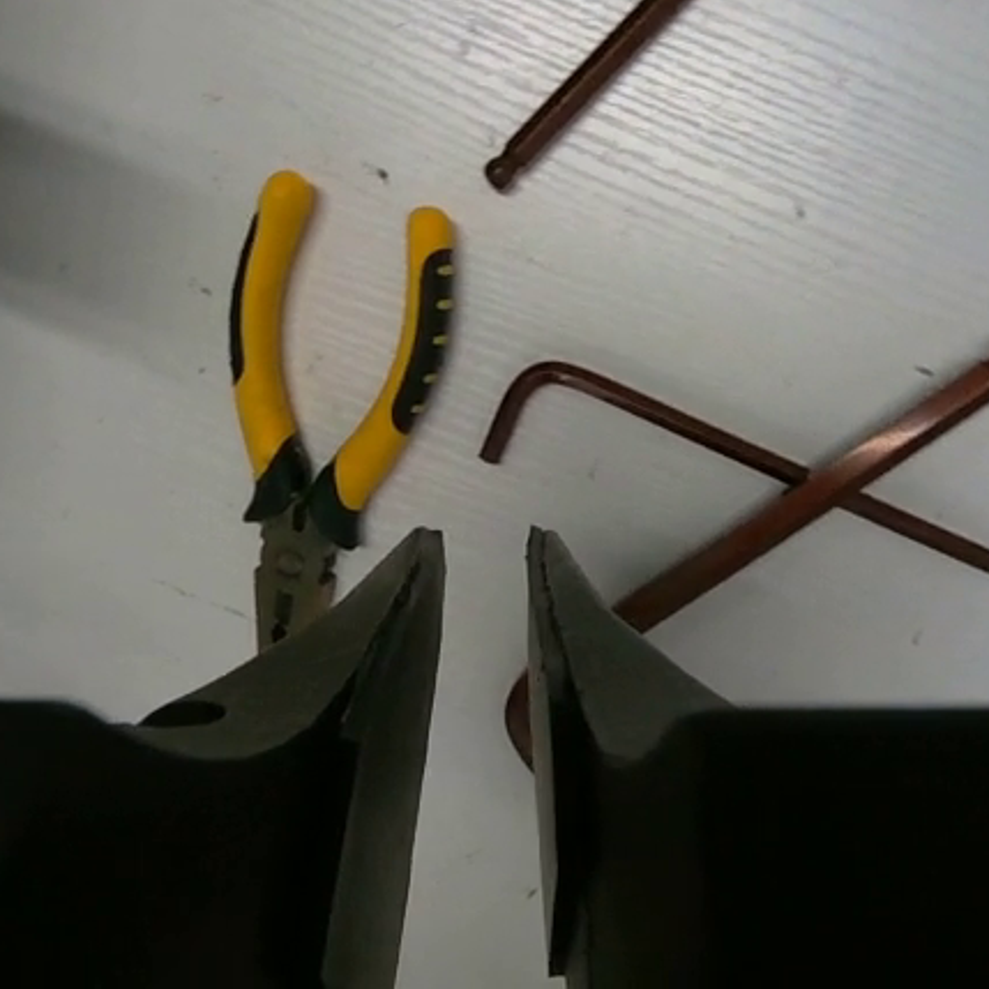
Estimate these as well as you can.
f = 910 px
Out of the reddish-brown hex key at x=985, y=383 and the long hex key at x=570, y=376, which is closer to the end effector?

The long hex key

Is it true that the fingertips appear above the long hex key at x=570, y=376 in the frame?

No

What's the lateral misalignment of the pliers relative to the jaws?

Left 2.2 inches

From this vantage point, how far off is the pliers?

About 10.1 inches

